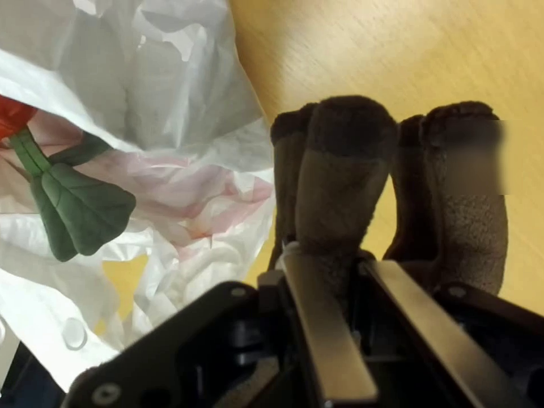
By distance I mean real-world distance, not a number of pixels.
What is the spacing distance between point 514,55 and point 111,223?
349mm

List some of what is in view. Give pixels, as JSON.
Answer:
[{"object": "open bag", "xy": [174, 85]}]

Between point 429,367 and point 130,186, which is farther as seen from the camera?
point 130,186

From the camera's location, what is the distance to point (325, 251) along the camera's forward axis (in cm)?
14.0

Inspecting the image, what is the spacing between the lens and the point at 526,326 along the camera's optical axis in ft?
0.36

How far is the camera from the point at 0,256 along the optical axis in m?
0.31

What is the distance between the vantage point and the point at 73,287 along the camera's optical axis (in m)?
0.34

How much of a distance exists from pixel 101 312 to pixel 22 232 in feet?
0.31

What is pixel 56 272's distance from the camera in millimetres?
341

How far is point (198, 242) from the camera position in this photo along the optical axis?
0.43 m

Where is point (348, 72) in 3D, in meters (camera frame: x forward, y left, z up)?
(0.352, -0.063, 0.109)

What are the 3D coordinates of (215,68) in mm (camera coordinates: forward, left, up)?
(314, 43, 103)

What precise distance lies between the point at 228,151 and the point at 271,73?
0.249ft

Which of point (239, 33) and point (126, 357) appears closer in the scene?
point (126, 357)

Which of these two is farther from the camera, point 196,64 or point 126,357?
point 196,64

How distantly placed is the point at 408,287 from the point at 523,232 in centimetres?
43.9

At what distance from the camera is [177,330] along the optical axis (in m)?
0.10

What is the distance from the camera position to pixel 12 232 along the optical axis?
325mm
